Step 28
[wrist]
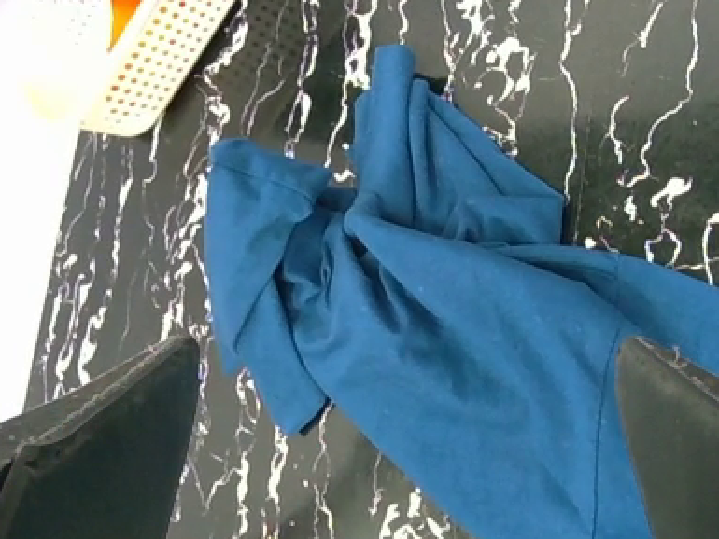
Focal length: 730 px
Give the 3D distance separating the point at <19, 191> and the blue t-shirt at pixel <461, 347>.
60.2 centimeters
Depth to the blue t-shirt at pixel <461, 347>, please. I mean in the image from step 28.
Looks like 41.0 centimeters.
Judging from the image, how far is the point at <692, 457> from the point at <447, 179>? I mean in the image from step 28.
Straight line: 36.5 centimeters.
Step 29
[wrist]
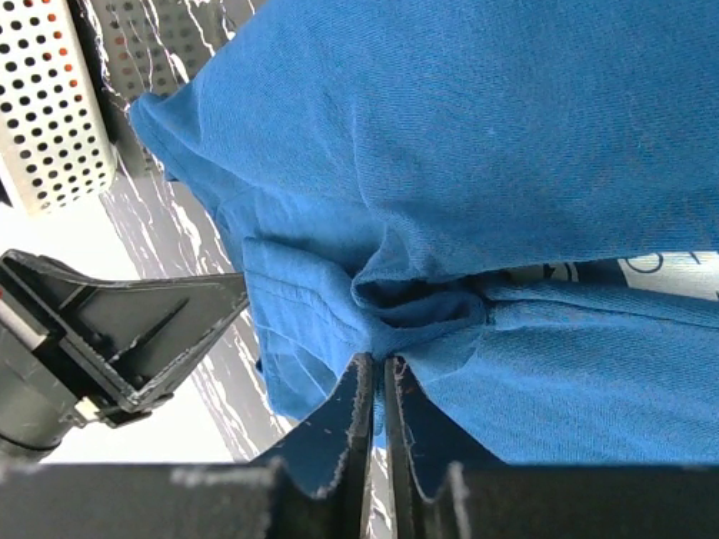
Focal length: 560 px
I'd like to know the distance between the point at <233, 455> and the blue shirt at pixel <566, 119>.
Best guess: 59.8 centimeters.
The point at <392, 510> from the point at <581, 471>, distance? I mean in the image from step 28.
I'd say 14.0 centimeters.
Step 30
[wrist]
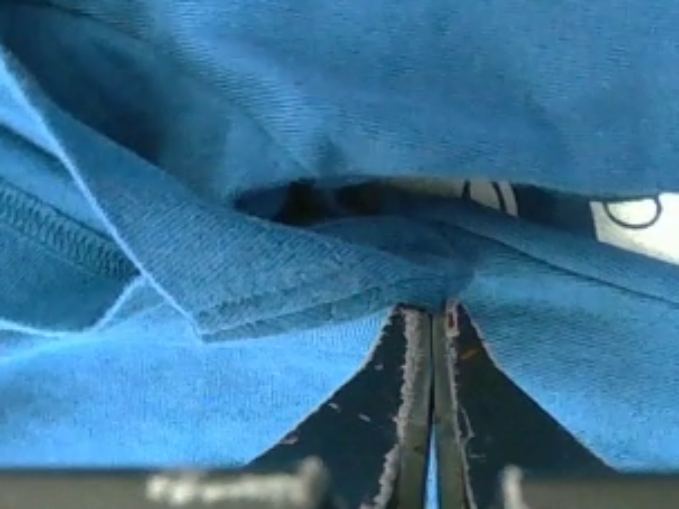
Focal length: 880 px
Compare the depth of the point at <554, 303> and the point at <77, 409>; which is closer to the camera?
It looks like the point at <554, 303> is nearer.
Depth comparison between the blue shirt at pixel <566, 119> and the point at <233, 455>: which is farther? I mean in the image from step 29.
The point at <233, 455> lies farther out.
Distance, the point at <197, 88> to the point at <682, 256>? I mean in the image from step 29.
Just about 21.1 centimeters.
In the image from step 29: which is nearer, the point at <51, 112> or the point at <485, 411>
Looks like the point at <485, 411>.
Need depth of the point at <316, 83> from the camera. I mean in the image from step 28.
Its depth is about 58.6 centimeters.
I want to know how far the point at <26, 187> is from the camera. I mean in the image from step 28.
Close to 82.3 centimeters.
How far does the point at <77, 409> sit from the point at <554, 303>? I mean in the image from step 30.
approx 14.3 centimeters
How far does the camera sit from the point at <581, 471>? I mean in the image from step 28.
37.4 centimeters or so.
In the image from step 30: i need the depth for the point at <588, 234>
It's about 14.7 centimeters away.
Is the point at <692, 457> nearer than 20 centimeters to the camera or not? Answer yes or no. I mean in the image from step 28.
Yes
